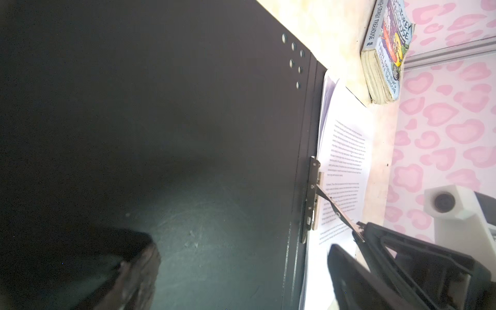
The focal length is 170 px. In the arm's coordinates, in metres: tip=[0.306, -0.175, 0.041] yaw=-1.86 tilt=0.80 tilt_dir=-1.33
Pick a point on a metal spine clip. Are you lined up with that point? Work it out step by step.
Metal spine clip: at (312, 193)
Going straight down, the gripper lands at: (208, 231)
Gap right in the image ≈ 0.135 m
Gap up in the image ≈ -0.002 m
Image right, in the arm's axes = (cos(yaw), sin(yaw)) = (cos(-1.86), sin(-1.86)) = (-0.285, -0.958)
Image up, in the arm's axes = (-sin(yaw), cos(yaw)) = (0.958, -0.285)
Move = gap right × image right + gap up × image up = 0.135 × (-0.285, -0.958) + (-0.002) × (0.958, -0.285) = (-0.040, -0.129) m
Goal = tip + move = (0.306, -0.175) + (-0.040, -0.129) = (0.266, -0.304) m
Length of the move = √((-0.040)² + (-0.129)²) = 0.135 m
Lined up (within 0.02 m)? 0.135 ≥ 0.02, so no
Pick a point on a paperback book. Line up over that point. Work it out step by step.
Paperback book: at (386, 53)
Going straight down, the gripper lands at: (208, 231)
Gap right in the image ≈ 0.363 m
Gap up in the image ≈ 0.202 m
Image right, in the arm's axes = (cos(yaw), sin(yaw)) = (cos(-1.86), sin(-1.86)) = (-0.285, -0.958)
Image up, in the arm's axes = (-sin(yaw), cos(yaw)) = (0.958, -0.285)
Move = gap right × image right + gap up × image up = 0.363 × (-0.285, -0.958) + 0.202 × (0.958, -0.285) = (0.090, -0.405) m
Goal = tip + move = (0.306, -0.175) + (0.090, -0.405) = (0.396, -0.580) m
Length of the move = √(0.090² + (-0.405)²) = 0.415 m
Already lined up (within 0.02 m)? 0.415 ≥ 0.02, so no
